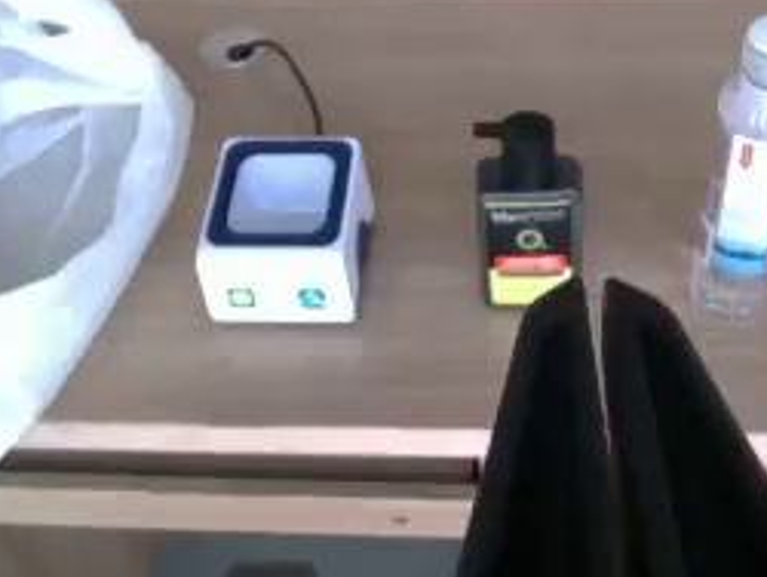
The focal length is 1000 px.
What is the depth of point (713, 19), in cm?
85.2
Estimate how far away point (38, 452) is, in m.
0.69
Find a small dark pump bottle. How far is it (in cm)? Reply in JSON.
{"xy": [526, 182], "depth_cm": 57.8}
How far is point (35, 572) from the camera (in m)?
1.06
